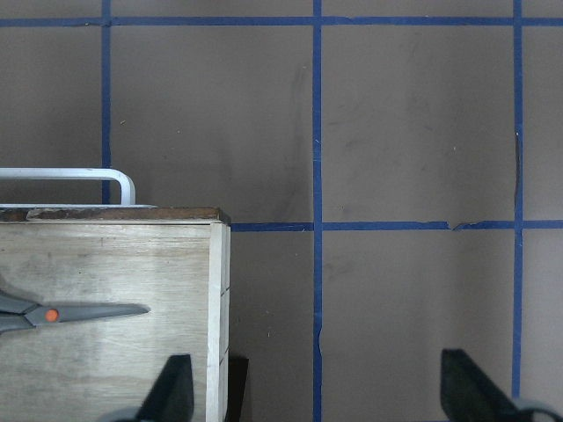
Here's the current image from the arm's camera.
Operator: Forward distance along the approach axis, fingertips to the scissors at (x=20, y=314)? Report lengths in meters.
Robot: 0.182 metres.
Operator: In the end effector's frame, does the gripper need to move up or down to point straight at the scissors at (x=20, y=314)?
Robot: Down.
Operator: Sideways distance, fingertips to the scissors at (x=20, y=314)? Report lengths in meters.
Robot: Left by 0.239 metres.
